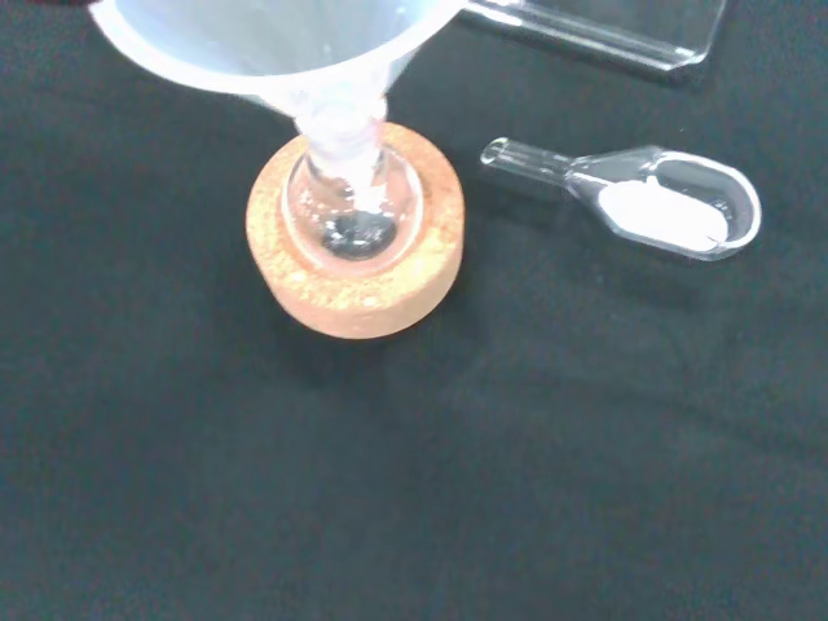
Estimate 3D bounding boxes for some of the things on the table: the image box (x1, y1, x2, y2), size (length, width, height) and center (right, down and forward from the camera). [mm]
clear glass scoop: [481, 138, 761, 261]; [104, 32, 26]; [77, -43, 303] mm

